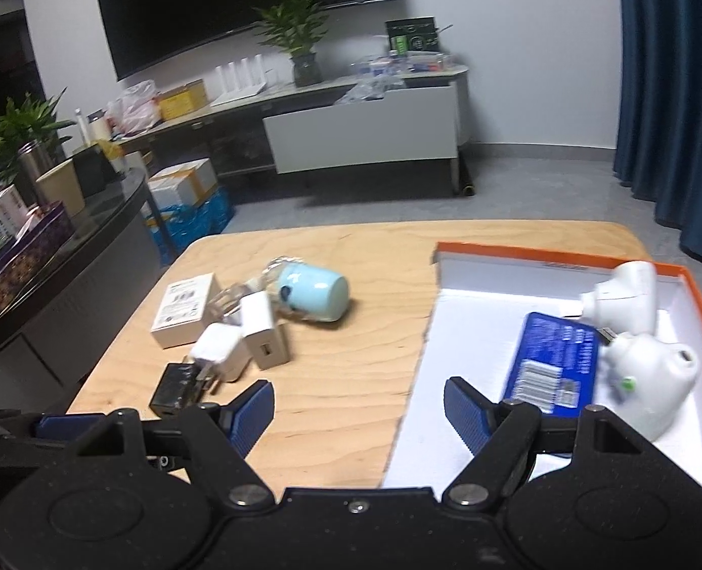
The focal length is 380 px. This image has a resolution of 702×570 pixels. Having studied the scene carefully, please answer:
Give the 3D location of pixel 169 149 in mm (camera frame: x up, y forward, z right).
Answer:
(562, 1357, -749)

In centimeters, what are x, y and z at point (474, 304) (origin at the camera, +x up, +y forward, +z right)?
(-1.7, 31.0, 10.5)

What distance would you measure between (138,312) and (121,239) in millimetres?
320

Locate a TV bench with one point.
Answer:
(356, 127)

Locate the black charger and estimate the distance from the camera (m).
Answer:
(173, 387), 0.269 m

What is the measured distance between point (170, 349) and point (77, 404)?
122mm

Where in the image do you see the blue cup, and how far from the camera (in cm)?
[313,291], 30.8 cm

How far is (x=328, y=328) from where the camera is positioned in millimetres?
324

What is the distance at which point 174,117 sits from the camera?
1398mm

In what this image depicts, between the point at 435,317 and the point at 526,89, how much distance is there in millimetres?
1455

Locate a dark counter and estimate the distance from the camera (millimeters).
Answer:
(42, 274), 420 millimeters

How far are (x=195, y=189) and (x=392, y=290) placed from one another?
114.0 cm

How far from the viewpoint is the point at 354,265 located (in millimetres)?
393

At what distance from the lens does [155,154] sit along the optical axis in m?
1.380

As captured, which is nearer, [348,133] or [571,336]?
[571,336]

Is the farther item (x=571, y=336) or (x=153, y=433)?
(x=571, y=336)

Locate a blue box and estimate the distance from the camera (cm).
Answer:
(556, 363), 20.8 cm

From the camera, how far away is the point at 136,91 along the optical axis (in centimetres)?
130.4

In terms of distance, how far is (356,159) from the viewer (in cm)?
117.0

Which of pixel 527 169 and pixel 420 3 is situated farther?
pixel 527 169

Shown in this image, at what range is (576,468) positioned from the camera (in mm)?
56

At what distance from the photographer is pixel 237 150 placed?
1.382 m
